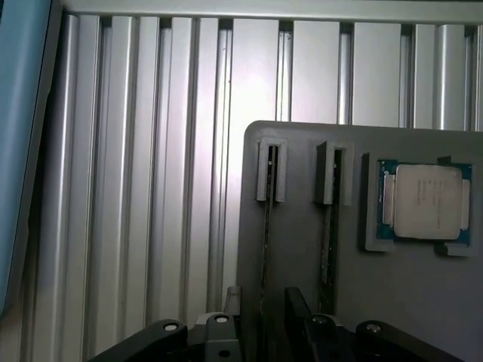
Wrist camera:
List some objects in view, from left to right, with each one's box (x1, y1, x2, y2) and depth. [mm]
- blue plastic bin: [0, 0, 61, 315]; 164 mm
- gray plastic tray: [238, 121, 483, 361]; 179 mm

